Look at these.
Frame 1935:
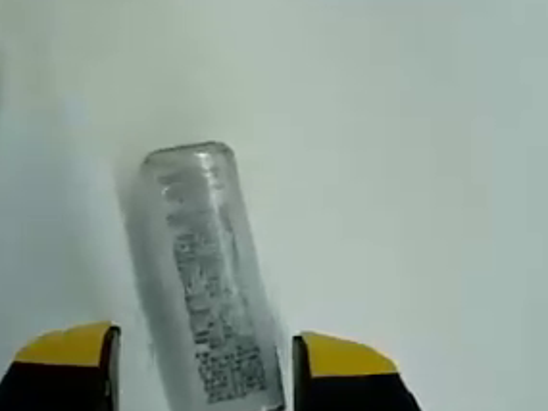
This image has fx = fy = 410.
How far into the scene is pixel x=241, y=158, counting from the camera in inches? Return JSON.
{"answer_in": 5.6}

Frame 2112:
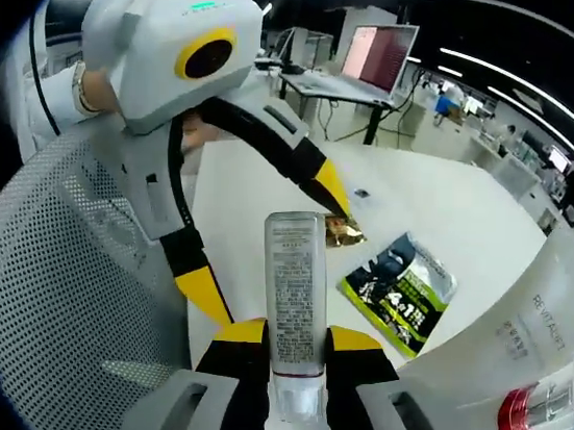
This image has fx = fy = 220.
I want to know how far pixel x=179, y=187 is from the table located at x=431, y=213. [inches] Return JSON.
{"answer_in": 16.3}

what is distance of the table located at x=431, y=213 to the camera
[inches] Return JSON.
{"answer_in": 14.0}

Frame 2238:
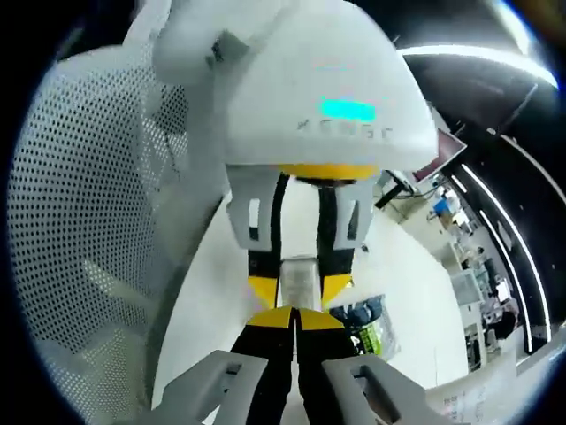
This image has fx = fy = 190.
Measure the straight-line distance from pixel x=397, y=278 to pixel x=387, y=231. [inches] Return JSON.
{"answer_in": 6.6}

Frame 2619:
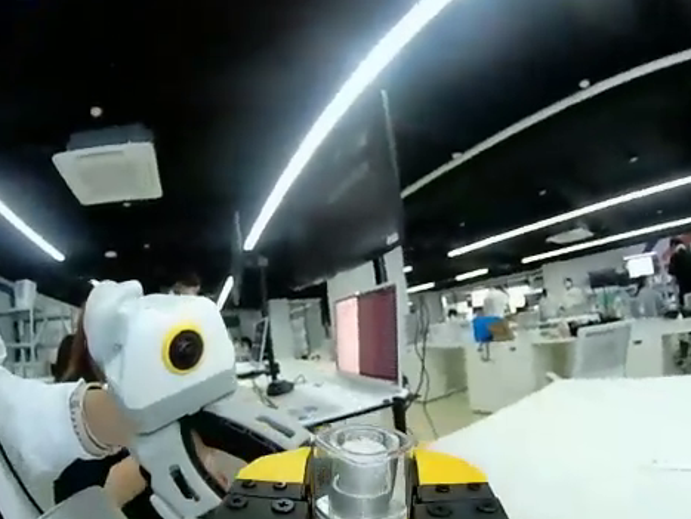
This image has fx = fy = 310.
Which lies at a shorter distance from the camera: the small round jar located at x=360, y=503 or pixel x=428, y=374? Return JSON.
{"answer": "small round jar located at x=360, y=503"}

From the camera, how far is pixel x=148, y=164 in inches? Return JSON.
{"answer_in": 82.3}

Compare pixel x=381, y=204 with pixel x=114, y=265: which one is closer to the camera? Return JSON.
{"answer": "pixel x=381, y=204"}

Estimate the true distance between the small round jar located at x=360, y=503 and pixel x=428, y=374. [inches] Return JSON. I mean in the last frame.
{"answer_in": 144.4}

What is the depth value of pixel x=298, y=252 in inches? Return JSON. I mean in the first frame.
{"answer_in": 5.7}

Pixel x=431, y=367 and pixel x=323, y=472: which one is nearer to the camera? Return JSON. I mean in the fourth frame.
{"answer": "pixel x=323, y=472"}

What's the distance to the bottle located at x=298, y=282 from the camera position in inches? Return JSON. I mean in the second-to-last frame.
{"answer_in": 5.0}

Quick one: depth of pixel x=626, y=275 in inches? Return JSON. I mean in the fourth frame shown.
{"answer_in": 128.2}

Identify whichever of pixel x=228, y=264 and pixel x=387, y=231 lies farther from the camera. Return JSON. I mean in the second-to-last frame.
{"answer": "pixel x=387, y=231"}

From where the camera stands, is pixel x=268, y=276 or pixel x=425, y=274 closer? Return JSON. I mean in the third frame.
{"answer": "pixel x=268, y=276"}

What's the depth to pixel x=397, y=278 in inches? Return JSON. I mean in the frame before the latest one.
{"answer_in": 14.8}

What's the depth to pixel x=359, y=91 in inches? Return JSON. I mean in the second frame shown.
{"answer_in": 20.9}

